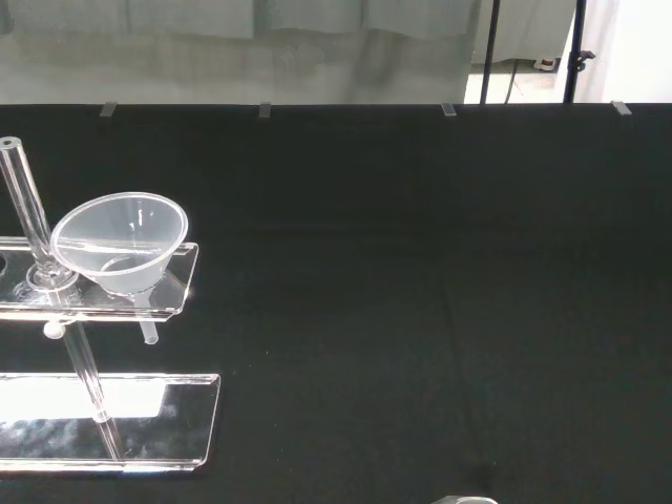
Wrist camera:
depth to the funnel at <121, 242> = 47.5 cm
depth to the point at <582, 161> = 94.4 cm
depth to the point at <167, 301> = 44.5 cm
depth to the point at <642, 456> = 57.0 cm
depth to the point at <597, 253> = 78.2 cm
